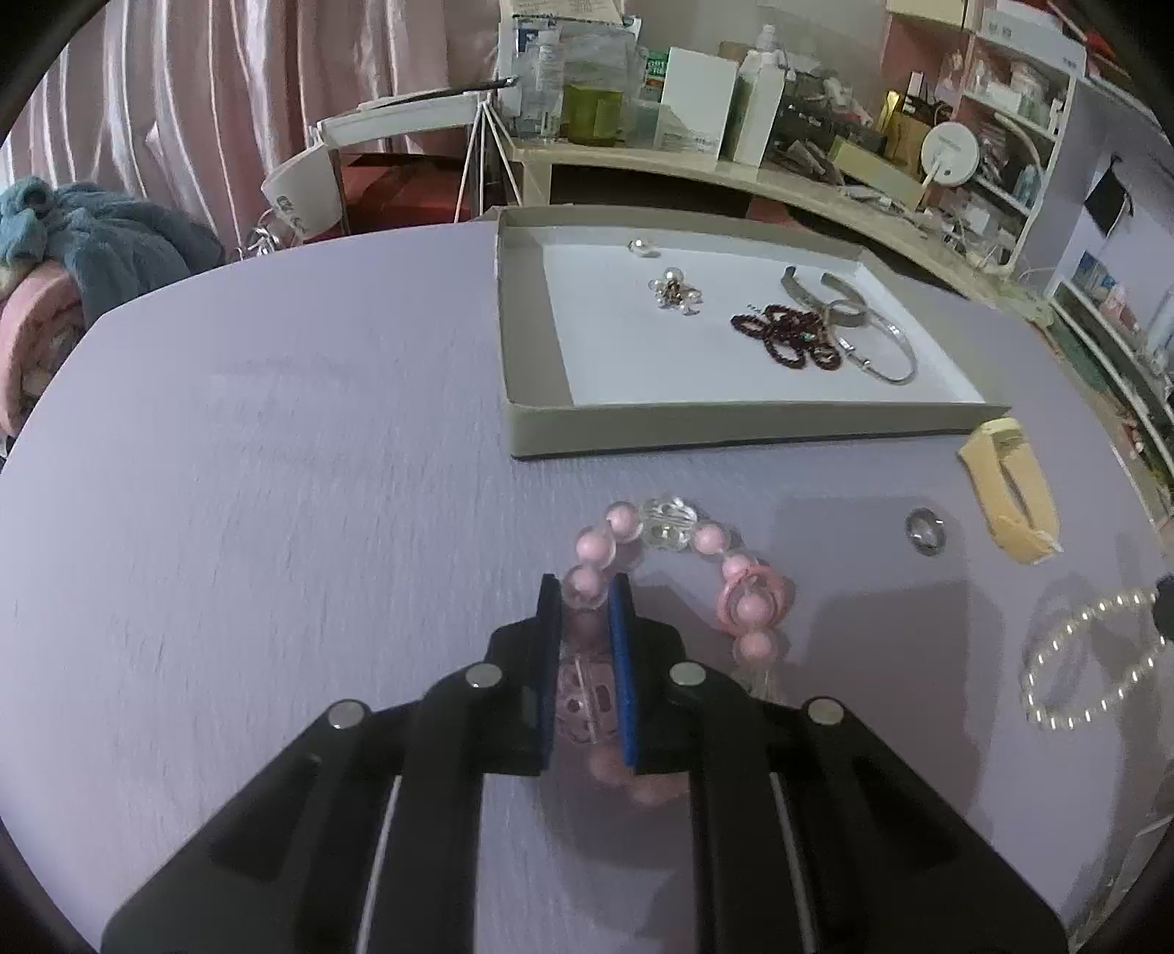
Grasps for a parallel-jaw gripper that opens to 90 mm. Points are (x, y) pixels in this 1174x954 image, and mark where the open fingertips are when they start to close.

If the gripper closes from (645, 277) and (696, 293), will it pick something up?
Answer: Yes

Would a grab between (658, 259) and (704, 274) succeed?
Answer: No

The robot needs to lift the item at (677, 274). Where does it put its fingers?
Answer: [[647, 280], [692, 292]]

